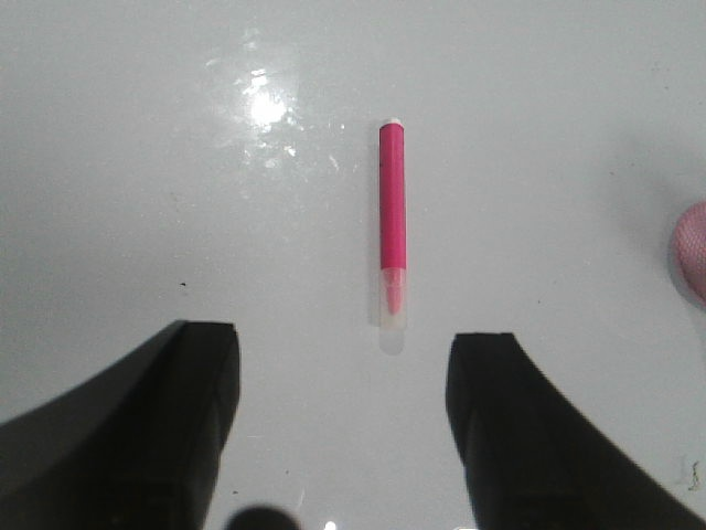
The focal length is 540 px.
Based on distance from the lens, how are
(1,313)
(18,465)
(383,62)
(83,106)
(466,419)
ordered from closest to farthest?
(18,465), (466,419), (1,313), (83,106), (383,62)

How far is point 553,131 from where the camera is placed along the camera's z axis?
36.6cm

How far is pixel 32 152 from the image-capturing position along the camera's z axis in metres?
0.319

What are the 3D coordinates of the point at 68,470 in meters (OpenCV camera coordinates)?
(-0.035, 0.029, 0.068)

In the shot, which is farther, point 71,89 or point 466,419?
point 71,89

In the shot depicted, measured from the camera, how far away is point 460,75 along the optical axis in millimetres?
369

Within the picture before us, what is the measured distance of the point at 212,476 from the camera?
0.092 meters

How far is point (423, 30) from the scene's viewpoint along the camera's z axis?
1.233 ft

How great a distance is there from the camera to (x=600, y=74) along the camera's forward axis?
38.3cm

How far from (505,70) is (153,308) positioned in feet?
0.905

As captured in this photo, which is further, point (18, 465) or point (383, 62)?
point (383, 62)

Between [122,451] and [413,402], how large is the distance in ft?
0.805

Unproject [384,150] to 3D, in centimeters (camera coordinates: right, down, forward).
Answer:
(1.9, -5.5, 33.4)

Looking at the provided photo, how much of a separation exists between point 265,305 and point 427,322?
0.096 meters

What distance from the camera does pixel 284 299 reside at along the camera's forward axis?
1.027ft

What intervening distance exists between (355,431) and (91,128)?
0.236 meters

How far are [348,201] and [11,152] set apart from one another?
0.198 m

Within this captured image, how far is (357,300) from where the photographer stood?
318 millimetres

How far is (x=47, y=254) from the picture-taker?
0.996 feet

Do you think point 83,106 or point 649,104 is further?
point 649,104

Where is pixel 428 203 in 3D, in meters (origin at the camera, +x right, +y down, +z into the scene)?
(0.047, -0.023, 0.341)

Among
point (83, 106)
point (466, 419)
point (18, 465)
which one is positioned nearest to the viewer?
point (18, 465)

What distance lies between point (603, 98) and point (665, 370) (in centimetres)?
18.4
